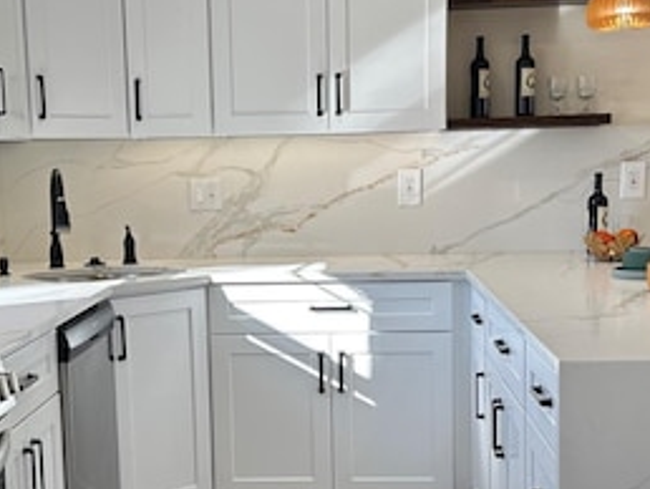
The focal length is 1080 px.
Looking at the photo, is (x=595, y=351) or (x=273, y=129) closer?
(x=595, y=351)

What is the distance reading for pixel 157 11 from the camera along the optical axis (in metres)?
3.90

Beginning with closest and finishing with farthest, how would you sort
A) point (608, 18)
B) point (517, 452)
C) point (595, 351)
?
1. point (595, 351)
2. point (517, 452)
3. point (608, 18)

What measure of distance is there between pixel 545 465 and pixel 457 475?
155cm

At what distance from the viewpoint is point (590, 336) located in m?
2.28

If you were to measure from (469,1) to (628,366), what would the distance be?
2280 mm

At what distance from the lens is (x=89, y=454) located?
3032 millimetres

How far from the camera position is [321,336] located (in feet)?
12.2

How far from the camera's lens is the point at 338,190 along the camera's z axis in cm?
425

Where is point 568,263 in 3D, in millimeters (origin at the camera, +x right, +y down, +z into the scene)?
(851, 70, 3847)

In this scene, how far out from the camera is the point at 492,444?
10.2 ft

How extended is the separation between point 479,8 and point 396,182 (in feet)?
2.34

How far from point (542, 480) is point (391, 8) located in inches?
83.3

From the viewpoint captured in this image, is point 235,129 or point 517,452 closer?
point 517,452

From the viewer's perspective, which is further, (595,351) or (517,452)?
(517,452)

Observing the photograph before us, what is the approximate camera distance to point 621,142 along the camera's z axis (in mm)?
4178

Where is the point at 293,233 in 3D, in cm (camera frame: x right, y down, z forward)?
(-13, -4, 426)

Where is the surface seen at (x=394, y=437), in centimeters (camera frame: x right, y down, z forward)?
(24, 67, 376)

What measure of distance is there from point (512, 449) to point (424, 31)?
5.73 ft

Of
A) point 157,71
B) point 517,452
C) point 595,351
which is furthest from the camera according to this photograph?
point 157,71

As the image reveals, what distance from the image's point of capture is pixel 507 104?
4.20 meters

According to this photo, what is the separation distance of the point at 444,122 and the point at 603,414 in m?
2.05

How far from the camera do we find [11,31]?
3.57 m
